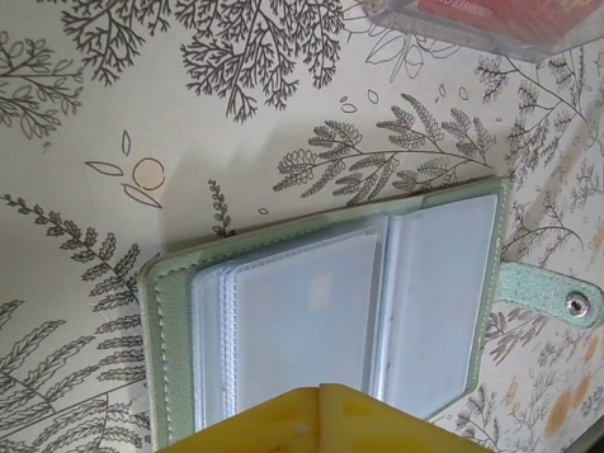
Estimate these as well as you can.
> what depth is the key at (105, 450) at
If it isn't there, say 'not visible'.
not visible
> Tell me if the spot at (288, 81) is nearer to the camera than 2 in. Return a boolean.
False
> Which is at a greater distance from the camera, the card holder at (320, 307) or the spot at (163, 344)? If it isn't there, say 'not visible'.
The card holder at (320, 307).
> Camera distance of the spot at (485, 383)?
10.2 in.
